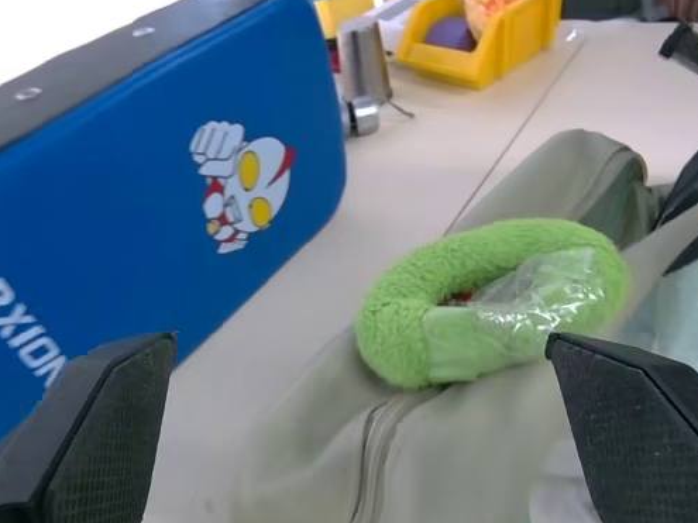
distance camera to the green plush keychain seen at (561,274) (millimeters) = 156
